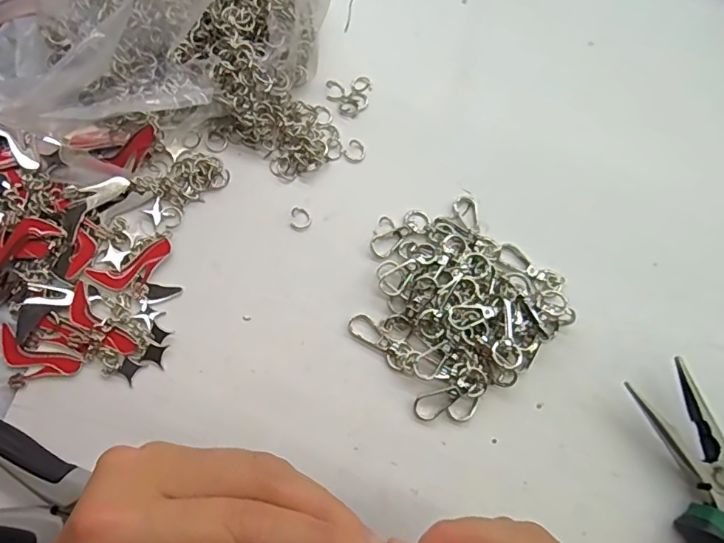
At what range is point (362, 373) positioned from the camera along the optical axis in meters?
0.28

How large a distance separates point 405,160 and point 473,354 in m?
0.12

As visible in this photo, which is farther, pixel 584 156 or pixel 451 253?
pixel 584 156

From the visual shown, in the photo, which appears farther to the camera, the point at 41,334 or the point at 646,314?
the point at 646,314

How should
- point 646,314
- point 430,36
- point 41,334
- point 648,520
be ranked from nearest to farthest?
point 41,334, point 648,520, point 646,314, point 430,36

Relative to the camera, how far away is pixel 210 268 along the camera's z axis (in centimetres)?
28.4

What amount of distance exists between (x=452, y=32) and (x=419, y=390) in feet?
0.77

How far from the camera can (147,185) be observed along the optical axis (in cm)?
28.6

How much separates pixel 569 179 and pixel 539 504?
0.594 ft

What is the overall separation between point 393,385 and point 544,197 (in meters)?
0.14

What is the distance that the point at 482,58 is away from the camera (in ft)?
1.16

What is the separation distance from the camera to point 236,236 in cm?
29.1

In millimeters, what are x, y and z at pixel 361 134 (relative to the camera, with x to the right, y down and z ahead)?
(-2, -84, 322)

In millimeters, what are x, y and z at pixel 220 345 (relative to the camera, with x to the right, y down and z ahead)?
(-76, 40, 272)

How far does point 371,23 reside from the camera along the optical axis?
0.35 metres

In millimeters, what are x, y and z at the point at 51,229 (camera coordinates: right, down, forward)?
(-172, -23, 269)

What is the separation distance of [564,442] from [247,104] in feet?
0.81

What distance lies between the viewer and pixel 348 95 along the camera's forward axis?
0.33m

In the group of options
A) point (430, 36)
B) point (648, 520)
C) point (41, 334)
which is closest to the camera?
point (41, 334)

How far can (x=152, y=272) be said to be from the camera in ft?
0.90

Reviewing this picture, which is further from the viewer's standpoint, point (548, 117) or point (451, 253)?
point (548, 117)

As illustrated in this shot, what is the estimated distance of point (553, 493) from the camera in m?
0.28
